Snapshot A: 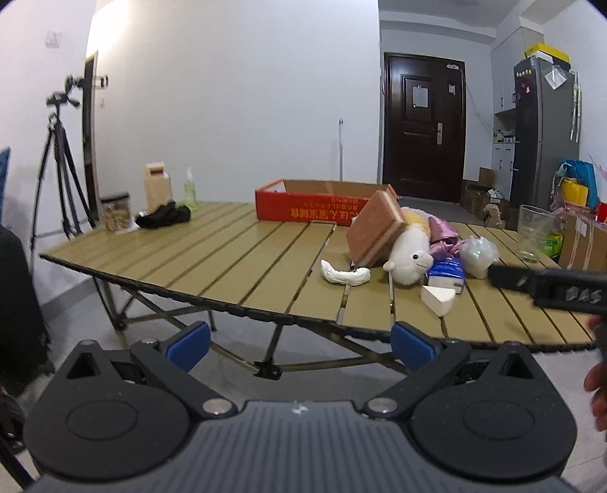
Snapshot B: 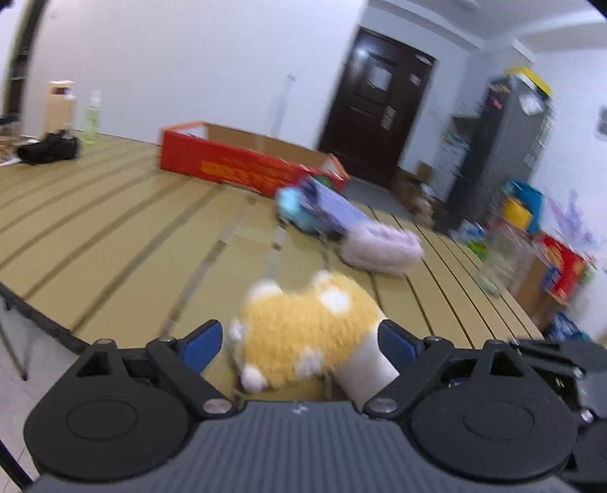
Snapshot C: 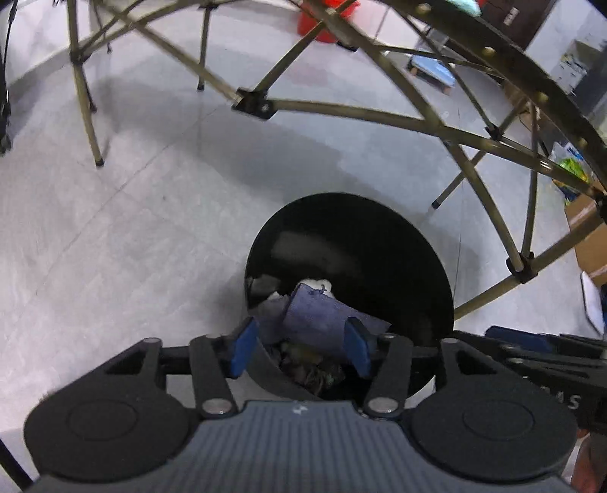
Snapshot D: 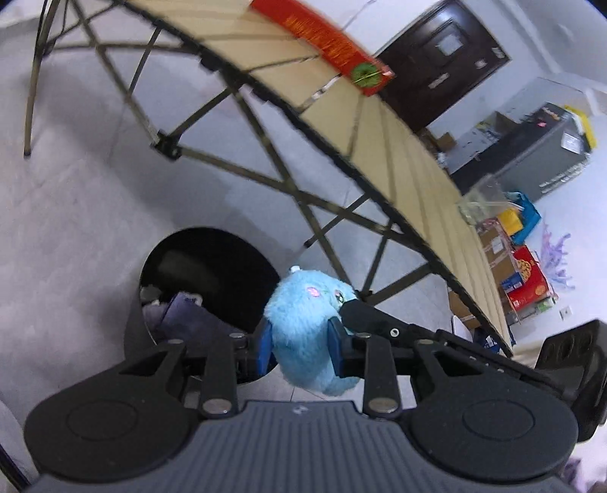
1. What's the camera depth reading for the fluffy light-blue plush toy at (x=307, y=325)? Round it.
It's roughly 14 centimeters from the lens.
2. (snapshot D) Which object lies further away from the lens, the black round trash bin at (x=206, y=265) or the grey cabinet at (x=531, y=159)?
That's the grey cabinet.
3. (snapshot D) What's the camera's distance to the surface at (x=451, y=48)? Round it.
Estimated at 263 centimeters.
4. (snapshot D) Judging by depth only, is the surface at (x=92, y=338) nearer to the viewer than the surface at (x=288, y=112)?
No.
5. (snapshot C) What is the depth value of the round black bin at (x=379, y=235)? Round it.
Its depth is about 33 centimeters.
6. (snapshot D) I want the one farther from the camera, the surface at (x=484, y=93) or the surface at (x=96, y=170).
The surface at (x=484, y=93), it's more distant.
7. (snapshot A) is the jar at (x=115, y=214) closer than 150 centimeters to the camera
Yes.
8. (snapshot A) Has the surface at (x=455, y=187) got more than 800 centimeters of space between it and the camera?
No.
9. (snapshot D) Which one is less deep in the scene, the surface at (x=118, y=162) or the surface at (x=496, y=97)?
The surface at (x=118, y=162) is nearer.
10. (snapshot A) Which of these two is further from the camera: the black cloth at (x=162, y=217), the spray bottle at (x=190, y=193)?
The spray bottle is more distant.
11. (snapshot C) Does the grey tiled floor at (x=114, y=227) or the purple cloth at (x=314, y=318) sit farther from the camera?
The grey tiled floor lies farther out.
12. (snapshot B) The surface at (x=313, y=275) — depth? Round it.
Around 30 centimeters.
